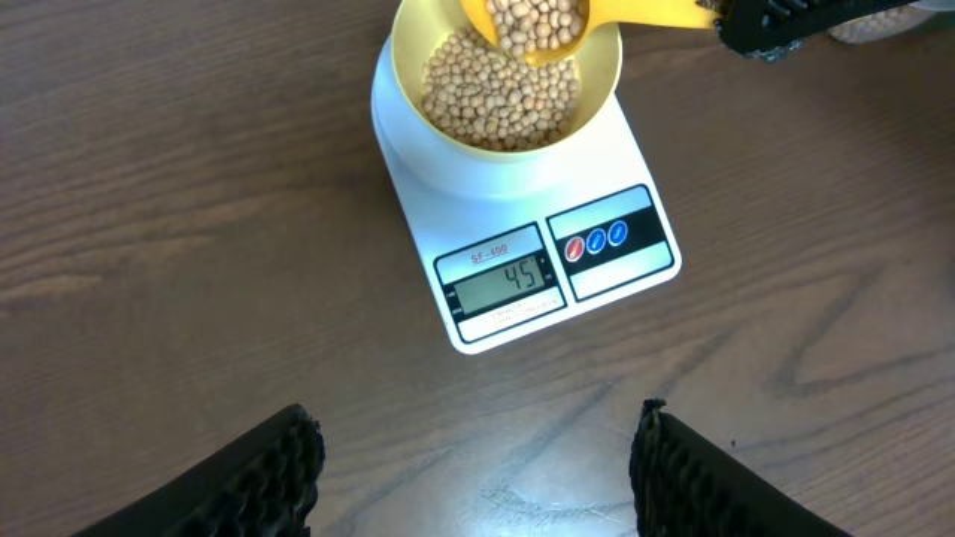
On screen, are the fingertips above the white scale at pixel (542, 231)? Nope.
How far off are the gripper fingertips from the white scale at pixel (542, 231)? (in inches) Roughly 8.3 in.
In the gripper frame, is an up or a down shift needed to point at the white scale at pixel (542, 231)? Move the gripper down.
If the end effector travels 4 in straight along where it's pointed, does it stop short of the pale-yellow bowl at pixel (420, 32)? Yep.
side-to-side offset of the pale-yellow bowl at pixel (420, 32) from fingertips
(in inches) About 1.3 in left, I think.
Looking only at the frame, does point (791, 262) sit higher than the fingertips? Yep.
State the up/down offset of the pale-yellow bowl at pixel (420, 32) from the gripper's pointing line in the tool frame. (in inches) Around 2.9 in up, I think.
